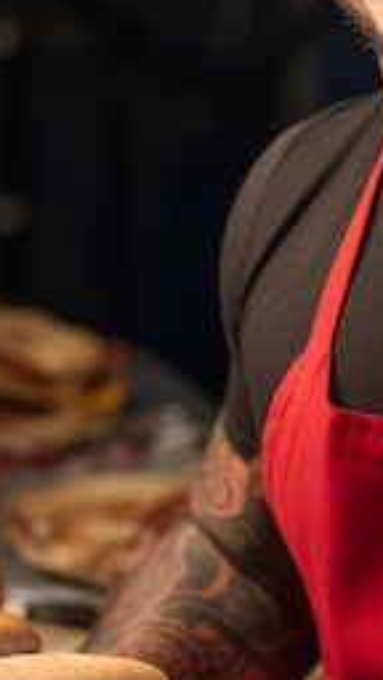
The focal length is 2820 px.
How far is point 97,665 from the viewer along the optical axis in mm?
2299

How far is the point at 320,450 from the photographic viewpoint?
9.00 ft

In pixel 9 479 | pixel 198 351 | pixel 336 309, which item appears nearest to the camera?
pixel 336 309

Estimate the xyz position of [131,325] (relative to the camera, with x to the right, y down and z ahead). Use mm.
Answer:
(-171, -42, 8093)

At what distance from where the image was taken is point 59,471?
4357 mm

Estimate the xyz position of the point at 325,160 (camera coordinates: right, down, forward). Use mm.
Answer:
(143, -191, 2992)

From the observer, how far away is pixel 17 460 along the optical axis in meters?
4.42

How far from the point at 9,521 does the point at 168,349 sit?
3.88m

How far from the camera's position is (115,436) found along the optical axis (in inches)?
181

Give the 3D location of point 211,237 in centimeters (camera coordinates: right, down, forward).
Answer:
(5, -27, 754)

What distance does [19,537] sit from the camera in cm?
384

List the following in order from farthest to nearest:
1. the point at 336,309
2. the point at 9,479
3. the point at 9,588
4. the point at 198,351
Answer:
the point at 198,351 > the point at 9,479 > the point at 9,588 > the point at 336,309

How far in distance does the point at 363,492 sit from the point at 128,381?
2249 mm

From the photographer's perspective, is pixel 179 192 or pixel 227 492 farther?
pixel 179 192

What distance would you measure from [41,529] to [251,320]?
0.99 m

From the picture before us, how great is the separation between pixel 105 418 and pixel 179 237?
10.4ft

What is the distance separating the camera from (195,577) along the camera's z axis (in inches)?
117

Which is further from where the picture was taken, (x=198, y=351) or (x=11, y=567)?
(x=198, y=351)

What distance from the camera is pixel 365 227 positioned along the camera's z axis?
2.85m

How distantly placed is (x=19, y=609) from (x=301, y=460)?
28.5 inches

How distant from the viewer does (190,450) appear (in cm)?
445

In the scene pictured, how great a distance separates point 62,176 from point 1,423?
356cm

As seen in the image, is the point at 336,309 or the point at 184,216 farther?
the point at 184,216
